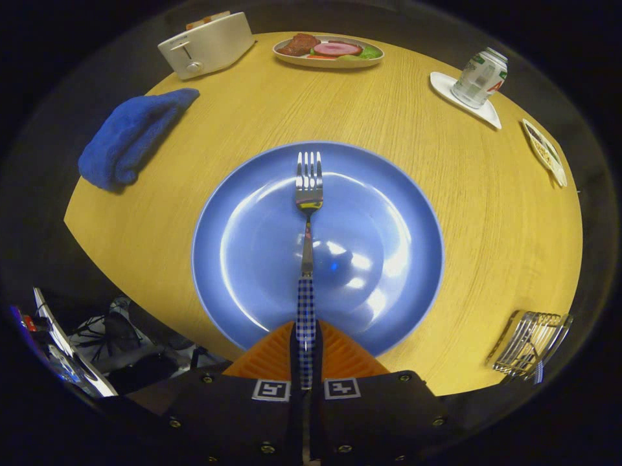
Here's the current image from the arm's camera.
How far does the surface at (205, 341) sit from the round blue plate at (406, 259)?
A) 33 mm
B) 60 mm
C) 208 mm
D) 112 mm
C
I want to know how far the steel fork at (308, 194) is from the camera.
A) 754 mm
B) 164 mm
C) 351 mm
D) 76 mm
B
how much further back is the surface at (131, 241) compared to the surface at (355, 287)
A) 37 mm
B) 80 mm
A
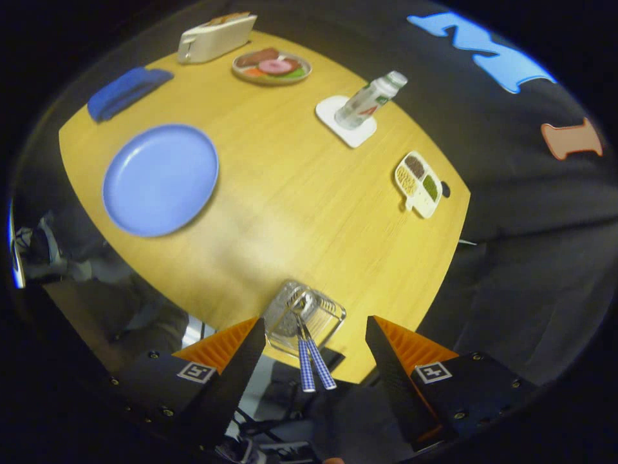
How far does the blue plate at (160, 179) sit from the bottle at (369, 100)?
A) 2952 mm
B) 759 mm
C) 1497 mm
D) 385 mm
D
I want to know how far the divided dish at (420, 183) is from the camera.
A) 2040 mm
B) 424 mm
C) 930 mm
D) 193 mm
B
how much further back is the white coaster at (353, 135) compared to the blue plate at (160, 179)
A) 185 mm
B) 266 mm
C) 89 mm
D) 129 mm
D
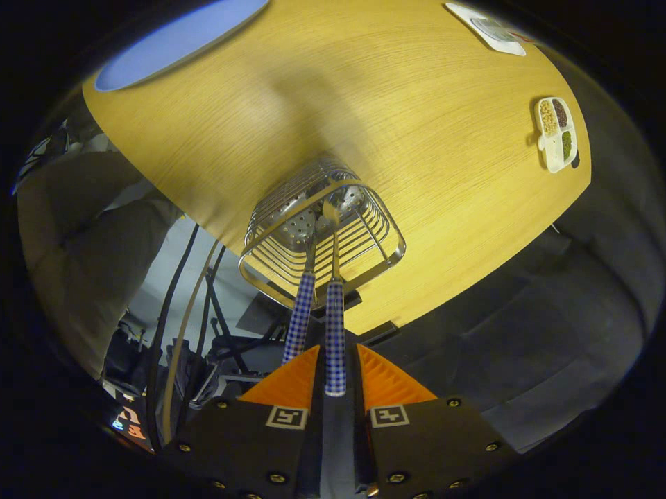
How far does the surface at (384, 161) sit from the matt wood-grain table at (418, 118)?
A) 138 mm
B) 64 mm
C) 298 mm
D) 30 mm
B
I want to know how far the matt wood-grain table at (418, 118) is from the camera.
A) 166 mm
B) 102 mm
A
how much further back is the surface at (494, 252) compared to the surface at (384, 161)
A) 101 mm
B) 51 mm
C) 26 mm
A
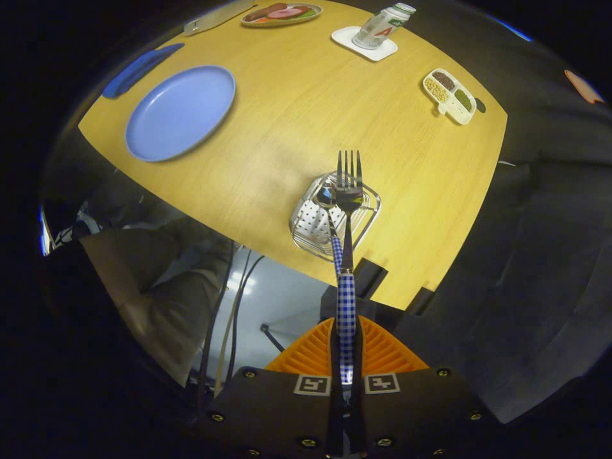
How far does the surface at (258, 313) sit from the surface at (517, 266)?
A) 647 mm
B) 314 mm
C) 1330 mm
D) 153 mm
C
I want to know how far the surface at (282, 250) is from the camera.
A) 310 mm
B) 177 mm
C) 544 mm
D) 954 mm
A
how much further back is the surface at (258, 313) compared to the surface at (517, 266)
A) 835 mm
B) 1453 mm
A
